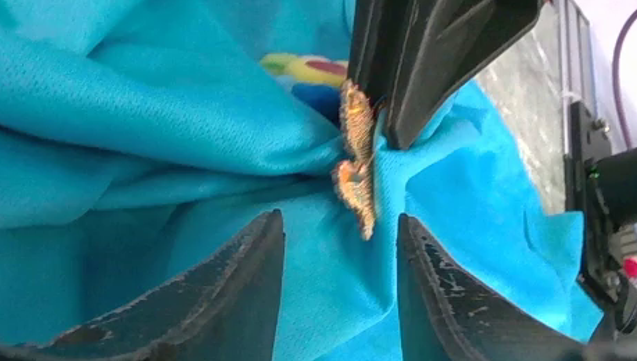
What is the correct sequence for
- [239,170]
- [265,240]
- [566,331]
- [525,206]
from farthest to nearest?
1. [525,206]
2. [566,331]
3. [239,170]
4. [265,240]

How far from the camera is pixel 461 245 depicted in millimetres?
302

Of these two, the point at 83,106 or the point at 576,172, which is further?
the point at 576,172

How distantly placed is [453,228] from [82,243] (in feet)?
0.62

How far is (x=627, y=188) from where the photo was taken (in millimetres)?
480

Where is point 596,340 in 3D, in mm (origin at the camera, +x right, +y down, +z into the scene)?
(204, 118, 429)

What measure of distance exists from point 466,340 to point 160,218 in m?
0.13

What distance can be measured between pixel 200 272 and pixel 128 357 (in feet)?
0.14

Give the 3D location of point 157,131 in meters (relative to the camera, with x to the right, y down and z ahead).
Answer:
(-0.042, -0.013, 0.159)

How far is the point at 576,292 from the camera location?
1.403ft

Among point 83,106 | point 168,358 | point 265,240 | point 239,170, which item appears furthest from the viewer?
point 239,170

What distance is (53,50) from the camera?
154 millimetres

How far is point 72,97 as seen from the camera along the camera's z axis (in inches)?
5.94

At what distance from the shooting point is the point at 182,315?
0.09 m

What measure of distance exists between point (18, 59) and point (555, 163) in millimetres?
439

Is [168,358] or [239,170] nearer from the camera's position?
[168,358]

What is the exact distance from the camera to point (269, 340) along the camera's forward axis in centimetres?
12.8

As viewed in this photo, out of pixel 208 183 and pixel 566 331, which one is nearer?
pixel 208 183

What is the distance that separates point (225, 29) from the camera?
0.815 feet

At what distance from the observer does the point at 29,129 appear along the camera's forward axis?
0.509ft

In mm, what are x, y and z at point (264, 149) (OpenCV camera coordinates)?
(-15, -9, 170)

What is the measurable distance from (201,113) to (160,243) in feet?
0.15

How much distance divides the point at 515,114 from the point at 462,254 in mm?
207
